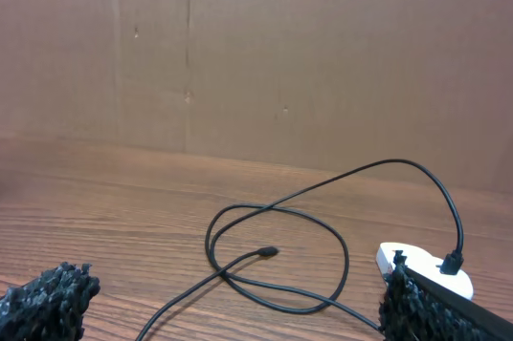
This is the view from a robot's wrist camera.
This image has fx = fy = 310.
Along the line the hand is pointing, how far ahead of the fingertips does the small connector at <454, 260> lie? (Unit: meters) About 0.152 m along the axis.
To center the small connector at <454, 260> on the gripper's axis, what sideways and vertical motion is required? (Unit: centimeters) In the gripper's frame, pointing the fingers straight at the small connector at <454, 260> calls for a shift of 19.7 cm right and 12.4 cm down.
